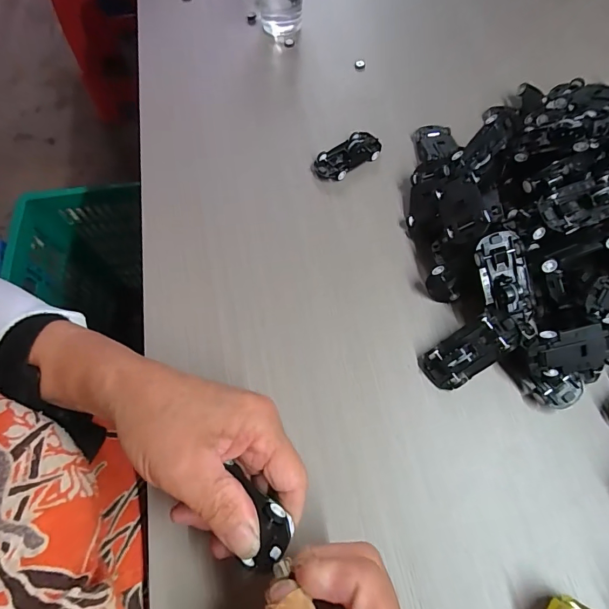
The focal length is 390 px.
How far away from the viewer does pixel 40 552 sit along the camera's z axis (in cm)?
16.8

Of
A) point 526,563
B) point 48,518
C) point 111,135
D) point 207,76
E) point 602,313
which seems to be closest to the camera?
point 48,518

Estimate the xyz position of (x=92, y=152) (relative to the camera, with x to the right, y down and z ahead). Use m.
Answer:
(-0.799, -0.575, 1.478)

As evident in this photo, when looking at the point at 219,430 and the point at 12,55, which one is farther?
the point at 12,55

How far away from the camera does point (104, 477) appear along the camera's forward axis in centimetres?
26.6

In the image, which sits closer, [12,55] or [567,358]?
[567,358]

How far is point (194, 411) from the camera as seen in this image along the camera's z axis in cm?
19.4

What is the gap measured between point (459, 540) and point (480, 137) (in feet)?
0.915

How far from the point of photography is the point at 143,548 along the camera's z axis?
0.250 m

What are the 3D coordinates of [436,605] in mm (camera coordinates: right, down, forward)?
(73, 167, 220)

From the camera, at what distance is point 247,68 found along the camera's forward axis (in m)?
0.431

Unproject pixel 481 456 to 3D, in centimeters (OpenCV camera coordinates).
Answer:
(11.4, 9.7, 25.2)

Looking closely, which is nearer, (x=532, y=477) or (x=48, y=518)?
(x=48, y=518)

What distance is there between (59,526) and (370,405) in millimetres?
184

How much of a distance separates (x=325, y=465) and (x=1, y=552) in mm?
168

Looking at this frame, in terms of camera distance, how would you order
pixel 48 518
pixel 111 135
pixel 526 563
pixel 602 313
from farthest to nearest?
pixel 111 135 → pixel 602 313 → pixel 526 563 → pixel 48 518

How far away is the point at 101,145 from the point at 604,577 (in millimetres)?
1703

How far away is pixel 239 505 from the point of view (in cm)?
19.2

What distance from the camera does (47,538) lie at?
173 millimetres

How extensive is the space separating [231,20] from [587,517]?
57.0 centimetres

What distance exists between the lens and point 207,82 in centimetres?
42.5

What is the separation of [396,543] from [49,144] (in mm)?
1613

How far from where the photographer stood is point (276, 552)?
0.628 feet
